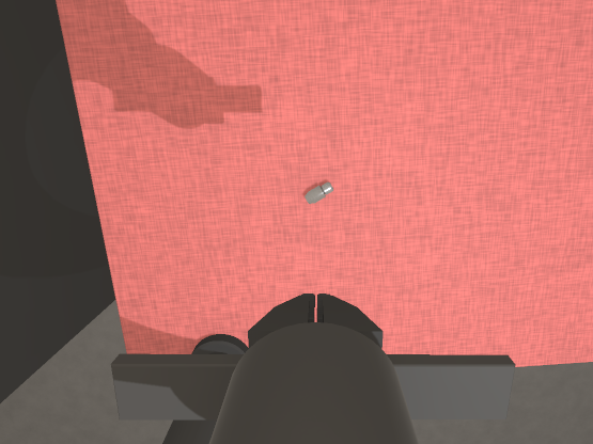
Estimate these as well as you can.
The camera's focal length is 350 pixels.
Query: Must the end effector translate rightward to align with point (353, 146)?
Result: yes
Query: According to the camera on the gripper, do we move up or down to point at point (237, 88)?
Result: up
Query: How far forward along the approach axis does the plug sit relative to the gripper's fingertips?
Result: 29.4 cm
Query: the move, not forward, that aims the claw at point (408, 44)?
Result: 11.5 cm to the right, then 18.0 cm up
